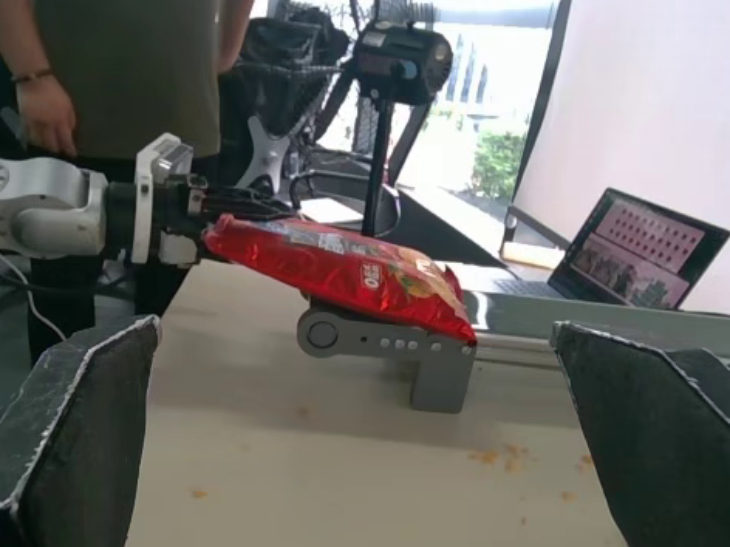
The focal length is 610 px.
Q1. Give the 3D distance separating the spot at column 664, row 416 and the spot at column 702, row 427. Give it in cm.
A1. Looks like 0.7 centimetres.

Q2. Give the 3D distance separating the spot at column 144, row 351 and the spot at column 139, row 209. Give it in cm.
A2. Looks like 34.4 centimetres.

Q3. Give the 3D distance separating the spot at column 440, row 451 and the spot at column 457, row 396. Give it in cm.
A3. Looks like 5.6 centimetres.

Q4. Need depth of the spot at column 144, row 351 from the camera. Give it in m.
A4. Estimated at 0.091 metres.

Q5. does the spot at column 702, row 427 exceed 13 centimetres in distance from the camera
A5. Nope

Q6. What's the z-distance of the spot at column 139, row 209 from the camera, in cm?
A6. It's roughly 40.8 centimetres from the lens.

